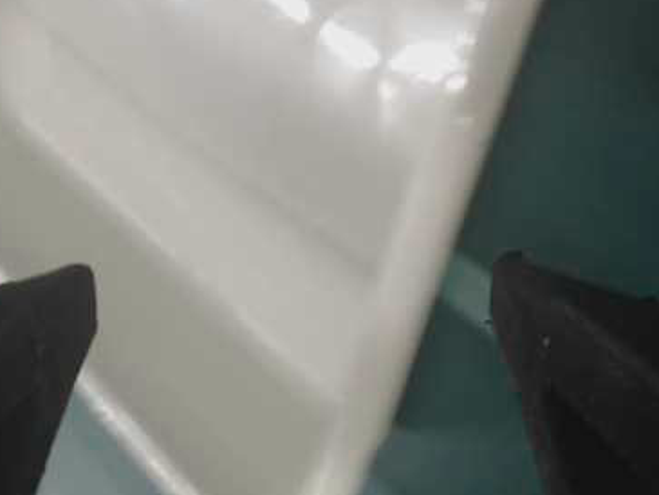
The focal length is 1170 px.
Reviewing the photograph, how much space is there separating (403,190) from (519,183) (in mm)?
33

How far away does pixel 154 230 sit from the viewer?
13.71 inches

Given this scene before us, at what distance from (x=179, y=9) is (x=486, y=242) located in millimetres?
121

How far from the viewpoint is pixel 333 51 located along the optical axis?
28.2 centimetres

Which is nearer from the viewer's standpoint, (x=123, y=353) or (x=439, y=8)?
(x=439, y=8)

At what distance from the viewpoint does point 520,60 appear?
0.241m

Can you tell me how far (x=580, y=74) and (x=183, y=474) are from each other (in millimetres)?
141

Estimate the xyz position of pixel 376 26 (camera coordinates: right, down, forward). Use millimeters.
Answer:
(11, -51, 270)

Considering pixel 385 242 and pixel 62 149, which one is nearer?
pixel 385 242

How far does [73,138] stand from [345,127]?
128 mm

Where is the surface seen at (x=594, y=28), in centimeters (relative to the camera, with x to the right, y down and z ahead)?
(5.0, -4.2, 22.8)

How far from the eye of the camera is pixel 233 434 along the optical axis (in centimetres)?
31.7

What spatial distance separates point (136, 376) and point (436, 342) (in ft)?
0.315

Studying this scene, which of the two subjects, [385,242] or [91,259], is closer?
[385,242]

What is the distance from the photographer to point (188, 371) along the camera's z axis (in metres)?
0.332

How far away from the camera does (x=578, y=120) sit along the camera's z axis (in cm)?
23.3

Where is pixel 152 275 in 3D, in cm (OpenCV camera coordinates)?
(-5.3, 0.8, 34.8)

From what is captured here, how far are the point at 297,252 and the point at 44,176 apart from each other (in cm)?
11.7

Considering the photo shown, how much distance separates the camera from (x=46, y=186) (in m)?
0.373

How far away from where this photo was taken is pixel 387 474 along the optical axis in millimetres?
289

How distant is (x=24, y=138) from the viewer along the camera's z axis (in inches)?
15.53
